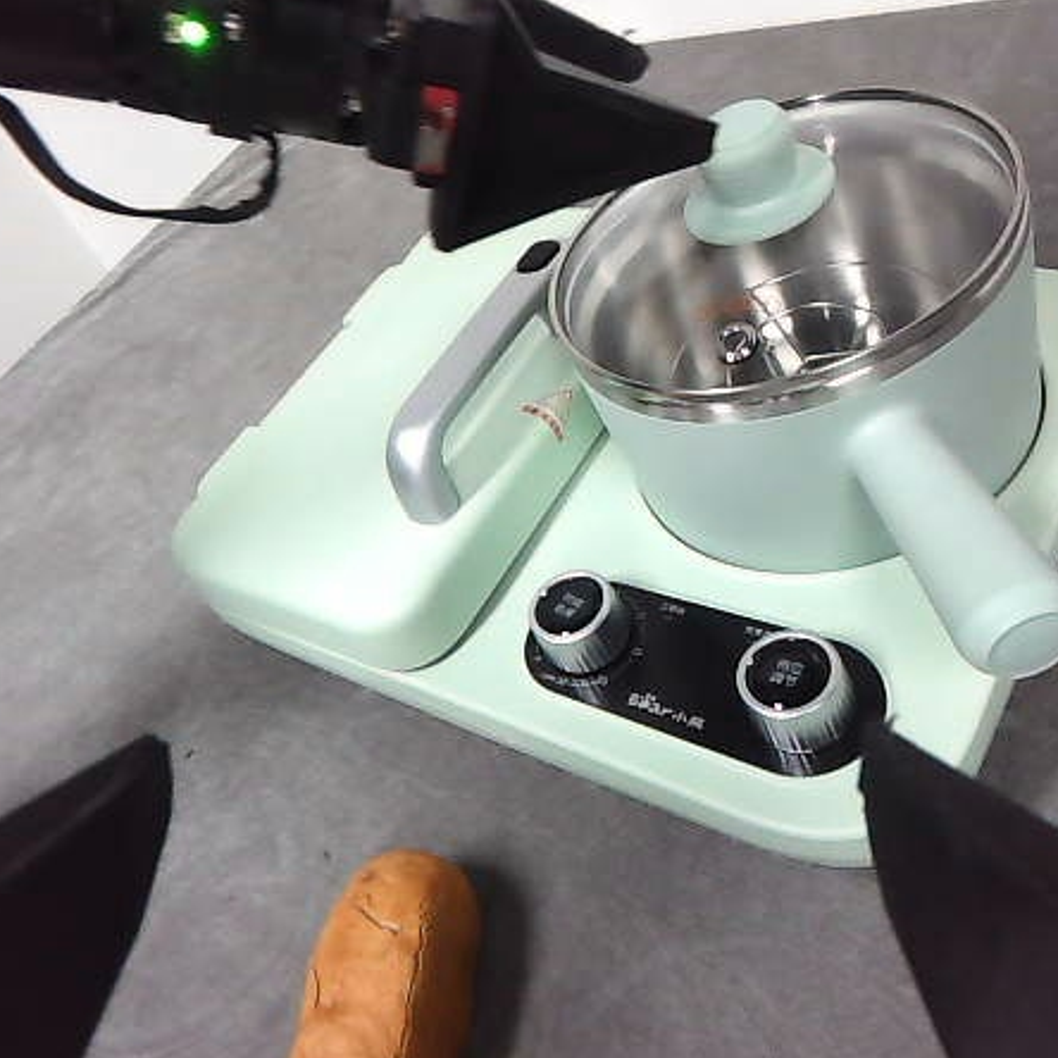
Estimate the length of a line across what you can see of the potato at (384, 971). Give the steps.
Actual size ≈ 5.6 cm
Opposite edges: (312, 960), (471, 986)
Size in pixels = √((471 − 312)² + (986 − 960)²) = 161 px
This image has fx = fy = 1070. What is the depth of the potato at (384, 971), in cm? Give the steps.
Distance = focal length × actual size ÷ size in pixels = 1070 × 5.6 ÷ 161 = 37.2 cm
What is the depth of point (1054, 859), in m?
0.09
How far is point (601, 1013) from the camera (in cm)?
36.2
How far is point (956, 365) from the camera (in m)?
0.32
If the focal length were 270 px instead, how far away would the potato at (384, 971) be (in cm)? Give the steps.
Distance = focal length × actual size ÷ size in pixels = 270 × 5.6 ÷ 161 = 9.4 cm
